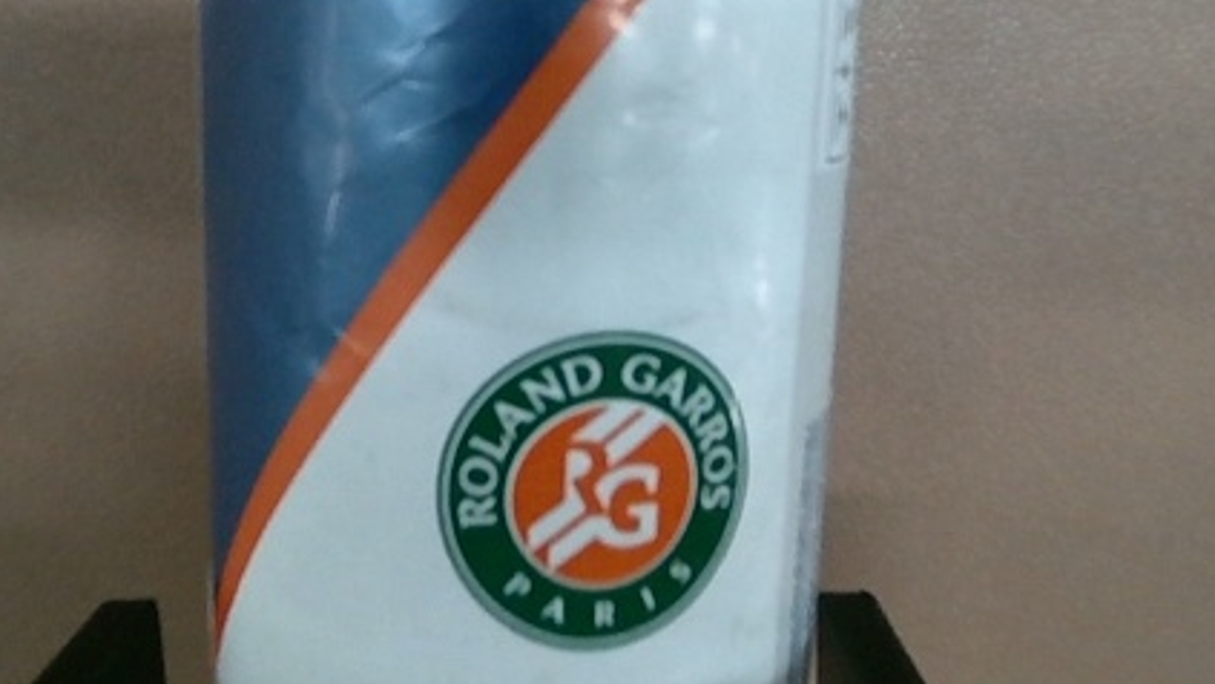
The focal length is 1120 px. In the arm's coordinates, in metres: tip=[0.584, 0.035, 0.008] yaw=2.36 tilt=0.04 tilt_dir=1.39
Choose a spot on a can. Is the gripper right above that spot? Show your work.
Can: pixel (529, 242)
Going straight down, the gripper lands at: (496, 570)
Error right in the image ≈ 0.007 m
Error up in the image ≈ 0.066 m
Image right, in the arm's axes = (cos(yaw), sin(yaw)) = (cos(2.36), sin(2.36)) = (-0.710, 0.704)
Image up, in the arm's axes = (-sin(yaw), cos(yaw)) = (-0.704, -0.710)
Move = error right · image right + error up · image up = 0.007 · (-0.710, 0.704) + 0.066 · (-0.704, -0.710) = (-0.051, -0.042) m
Goal = tip + move = (0.584, 0.035) + (-0.051, -0.042) = (0.533, -0.007) m
Distance to move = √((-0.051)² + (-0.042)²) = 0.066 m
Lined up (within 0.02 m)? 0.066 ≥ 0.02, so no
